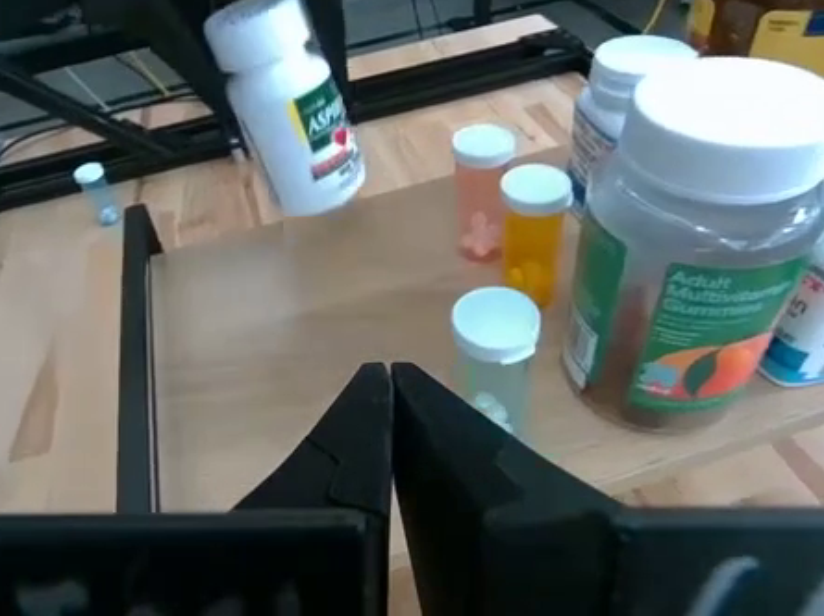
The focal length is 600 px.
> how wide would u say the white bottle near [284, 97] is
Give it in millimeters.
41 mm
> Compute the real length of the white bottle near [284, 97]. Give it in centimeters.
8.9 cm
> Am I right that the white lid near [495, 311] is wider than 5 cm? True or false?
false
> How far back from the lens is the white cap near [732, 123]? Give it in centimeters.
14.8 cm
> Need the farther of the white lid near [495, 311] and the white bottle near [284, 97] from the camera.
the white bottle
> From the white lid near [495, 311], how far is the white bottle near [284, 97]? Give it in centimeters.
11.6 cm
